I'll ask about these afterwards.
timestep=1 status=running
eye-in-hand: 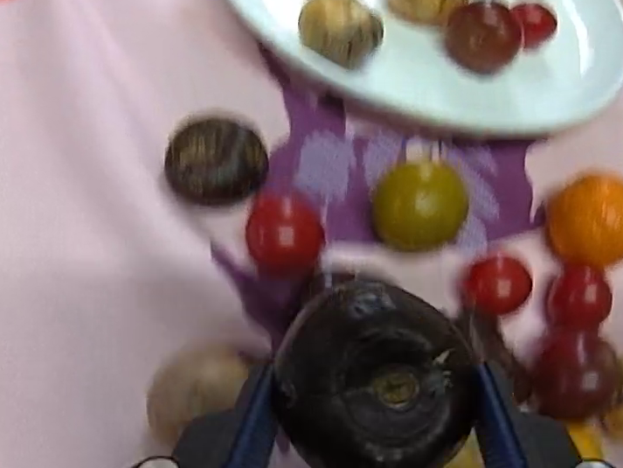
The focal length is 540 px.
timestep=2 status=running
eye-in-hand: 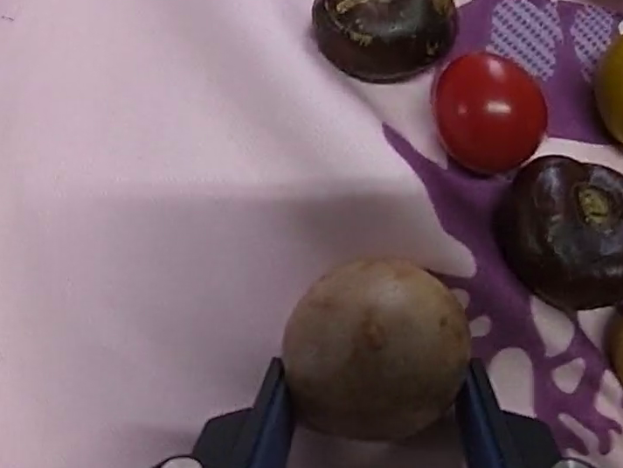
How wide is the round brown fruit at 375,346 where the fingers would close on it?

About 4.0 cm.

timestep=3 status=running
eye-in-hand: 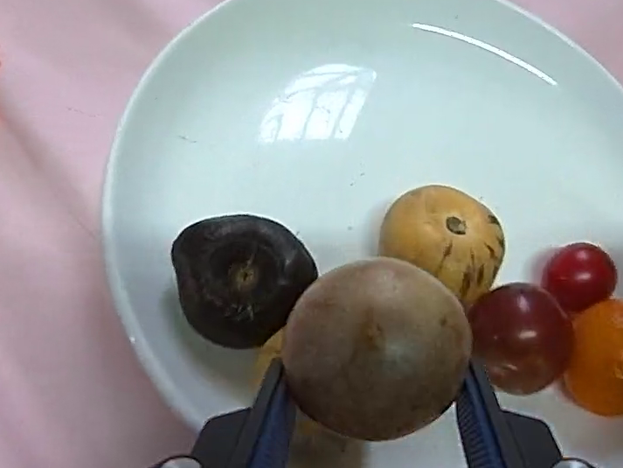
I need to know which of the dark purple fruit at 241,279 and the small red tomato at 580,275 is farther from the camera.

The small red tomato.

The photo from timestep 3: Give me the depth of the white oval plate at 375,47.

About 25.1 cm.

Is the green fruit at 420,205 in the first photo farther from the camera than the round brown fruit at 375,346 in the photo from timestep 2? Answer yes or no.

Yes.

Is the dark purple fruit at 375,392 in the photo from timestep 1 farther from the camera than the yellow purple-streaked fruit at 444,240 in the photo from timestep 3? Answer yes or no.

No.

